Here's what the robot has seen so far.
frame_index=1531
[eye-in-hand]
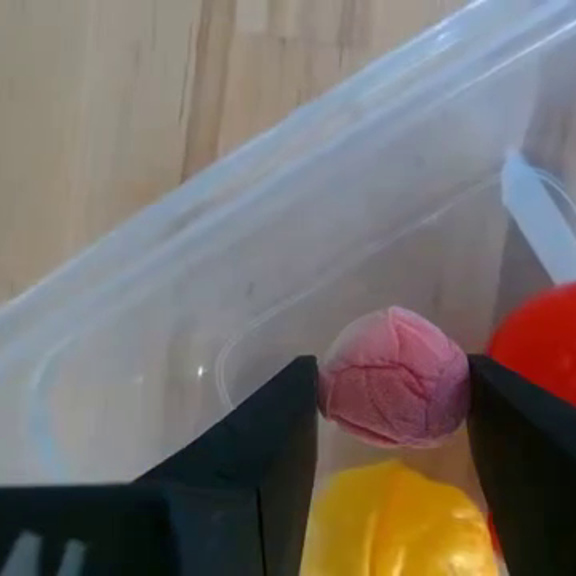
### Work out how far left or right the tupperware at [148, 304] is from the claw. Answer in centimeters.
6.9 centimetres left.

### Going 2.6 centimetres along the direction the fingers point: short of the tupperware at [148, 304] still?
Yes.

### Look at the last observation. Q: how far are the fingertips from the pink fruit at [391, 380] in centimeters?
The pink fruit at [391, 380] is 1.1 centimetres away.

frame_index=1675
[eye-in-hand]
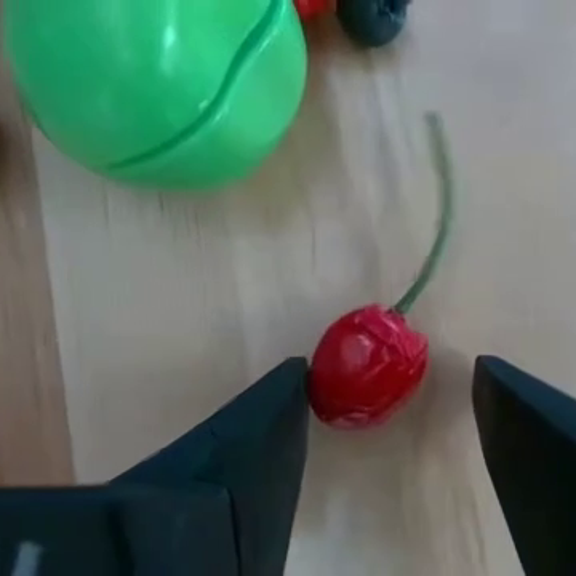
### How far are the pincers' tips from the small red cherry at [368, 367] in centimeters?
1.9 centimetres in a straight line.

